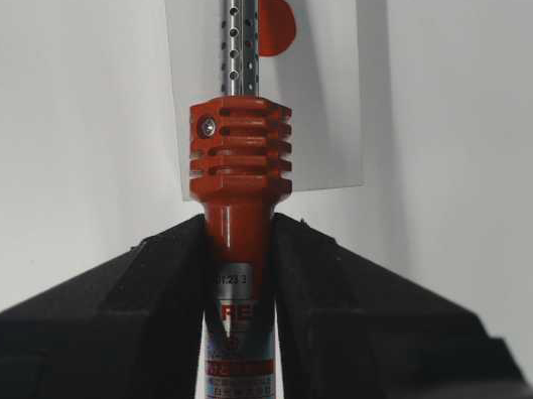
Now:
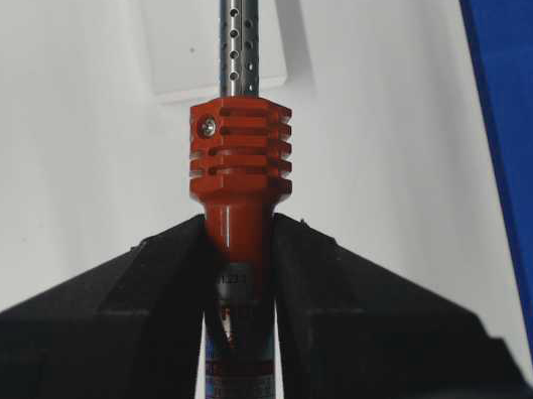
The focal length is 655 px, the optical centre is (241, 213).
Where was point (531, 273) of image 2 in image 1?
out of view
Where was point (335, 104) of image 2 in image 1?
[416, 207]
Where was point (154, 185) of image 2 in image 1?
hidden
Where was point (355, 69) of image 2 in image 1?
[449, 161]
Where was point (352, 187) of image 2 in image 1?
hidden
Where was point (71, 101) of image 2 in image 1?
[69, 180]
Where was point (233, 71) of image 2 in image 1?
moved
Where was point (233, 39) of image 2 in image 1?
moved
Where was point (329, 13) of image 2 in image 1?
[427, 81]
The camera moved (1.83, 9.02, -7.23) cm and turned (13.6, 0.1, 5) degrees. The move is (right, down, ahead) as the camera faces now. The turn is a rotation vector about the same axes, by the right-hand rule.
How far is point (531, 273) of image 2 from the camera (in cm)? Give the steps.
Match in image 1: out of view, so can't triangulate
Depth ~ 29.4 cm
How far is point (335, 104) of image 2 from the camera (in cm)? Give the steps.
Match in image 1: (416, 207)
Lens distortion: small
With the camera's turn undone = (416, 207) rotated by (-13.6, -0.1, -5) degrees = (425, 349)
Shift in y = 349 - 104 = 245 px
Pixels from centre = 349 - 213 = 136 px
Depth = (focal length * move down - pixels from centre * move ahead) / shift = (655 * 9.02 - 136 * (-7.23)) / 245 = (5908.1 - (-983.28)) / 245 = 6891.38 / 245 = 28.1 cm
